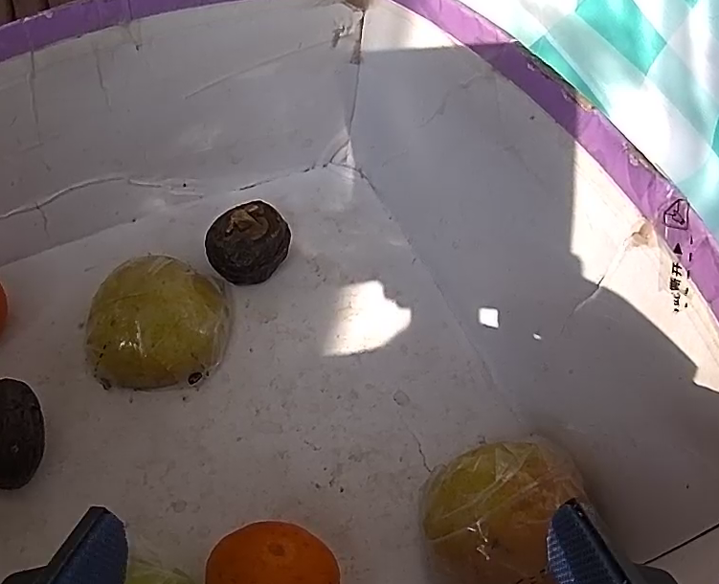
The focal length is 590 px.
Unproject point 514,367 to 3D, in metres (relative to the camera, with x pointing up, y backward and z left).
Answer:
(-0.029, -0.230, -0.062)

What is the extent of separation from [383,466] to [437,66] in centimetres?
15.7

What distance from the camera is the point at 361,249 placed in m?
0.28

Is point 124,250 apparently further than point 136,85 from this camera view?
Yes

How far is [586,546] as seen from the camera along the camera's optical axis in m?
0.09

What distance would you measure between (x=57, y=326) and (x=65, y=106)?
0.315ft

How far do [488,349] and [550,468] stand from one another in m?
0.07

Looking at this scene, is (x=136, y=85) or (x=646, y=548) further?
(x=136, y=85)

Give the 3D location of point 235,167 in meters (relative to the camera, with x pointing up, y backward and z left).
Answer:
(0.062, -0.283, 0.060)

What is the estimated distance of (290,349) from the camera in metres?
0.24

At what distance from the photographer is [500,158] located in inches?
8.30

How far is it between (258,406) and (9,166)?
0.15 m

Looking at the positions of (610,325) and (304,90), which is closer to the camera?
(610,325)

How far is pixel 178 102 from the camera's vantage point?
0.24 meters

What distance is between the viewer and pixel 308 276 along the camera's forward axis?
0.26 meters

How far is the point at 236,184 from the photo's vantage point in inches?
11.41

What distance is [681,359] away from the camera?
0.15 metres

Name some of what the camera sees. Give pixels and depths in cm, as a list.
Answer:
- box (49, 106): 21.4 cm
